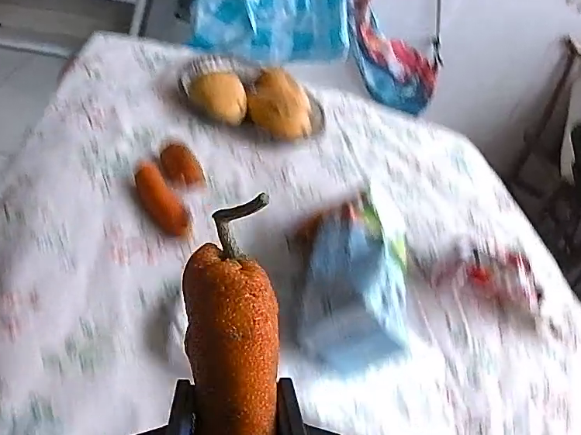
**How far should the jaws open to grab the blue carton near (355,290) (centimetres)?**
5.8 centimetres

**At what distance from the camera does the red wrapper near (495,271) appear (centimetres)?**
30.0 centimetres

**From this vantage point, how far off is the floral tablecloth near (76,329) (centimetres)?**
22.1 centimetres

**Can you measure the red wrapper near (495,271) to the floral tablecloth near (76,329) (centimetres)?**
27.5 centimetres

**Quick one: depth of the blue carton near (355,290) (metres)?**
0.231 metres

